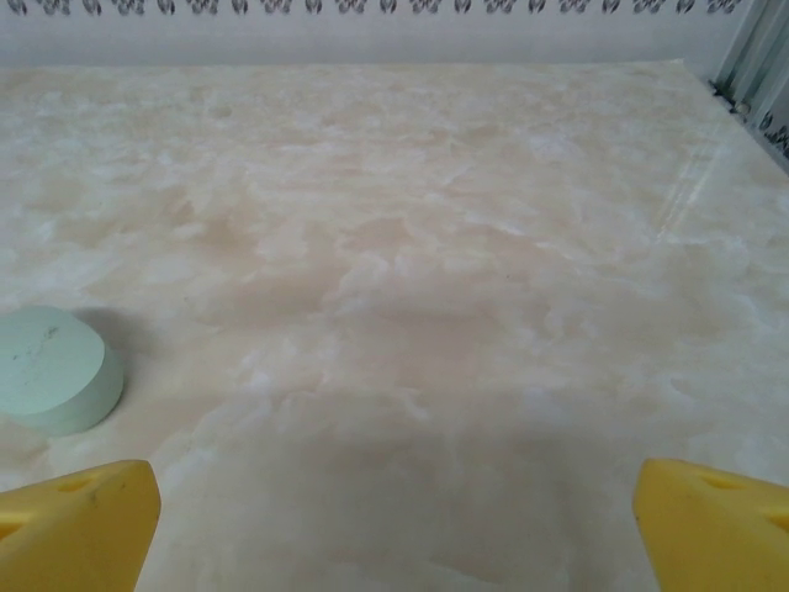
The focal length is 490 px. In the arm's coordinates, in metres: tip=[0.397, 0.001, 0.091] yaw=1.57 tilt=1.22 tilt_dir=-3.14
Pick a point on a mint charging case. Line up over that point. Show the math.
Mint charging case: pixel (49, 368)
Going straight down, the gripper lands at: (401, 590)
Offset right in the image ≈ -0.127 m
Offset up in the image ≈ 0.066 m
Image right, in the arm's axes = (cos(yaw), sin(yaw)) = (cos(1.57), sin(1.57)) = (0.001, 1.000)
Image up, in the arm's axes = (-sin(yaw), cos(yaw)) = (-1.000, 0.001)
Move = offset right × image right + offset up × image up = -0.127 × (0.001, 1.000) + 0.066 × (-1.000, 0.001) = (-0.066, -0.127) m
Goal = tip + move = (0.397, 0.001) + (-0.066, -0.127) = (0.331, -0.126) m
Length of the move = √((-0.066)² + (-0.127)²) = 0.143 m
Lined up already (within 0.02 m)? 0.143 ≥ 0.02, so no
